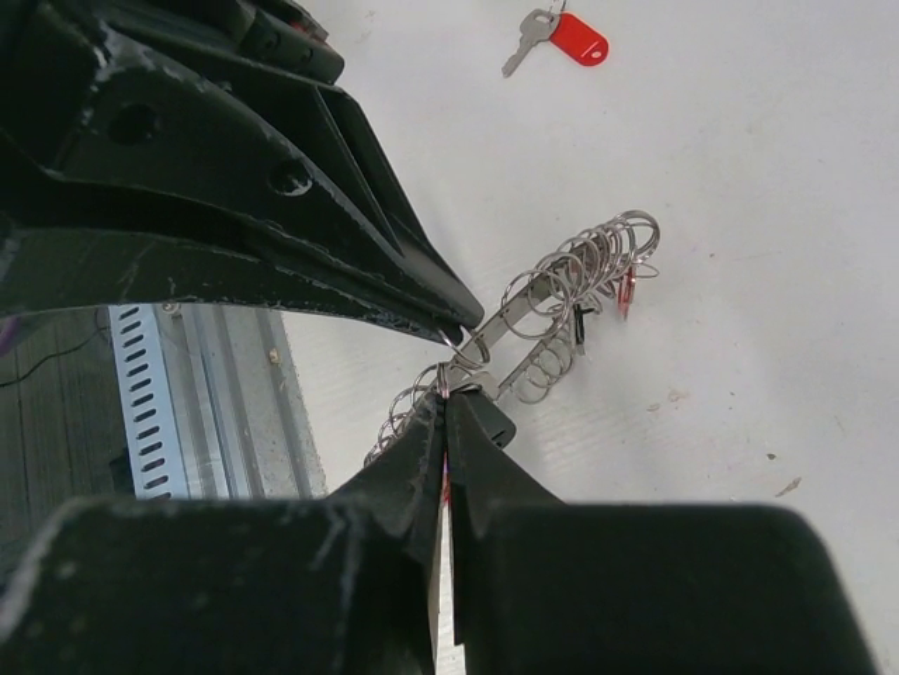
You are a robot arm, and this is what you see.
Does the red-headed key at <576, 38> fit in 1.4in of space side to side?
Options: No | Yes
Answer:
Yes
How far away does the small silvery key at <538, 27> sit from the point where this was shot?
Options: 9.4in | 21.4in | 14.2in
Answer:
14.2in
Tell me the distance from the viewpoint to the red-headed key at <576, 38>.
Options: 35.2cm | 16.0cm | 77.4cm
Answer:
35.2cm
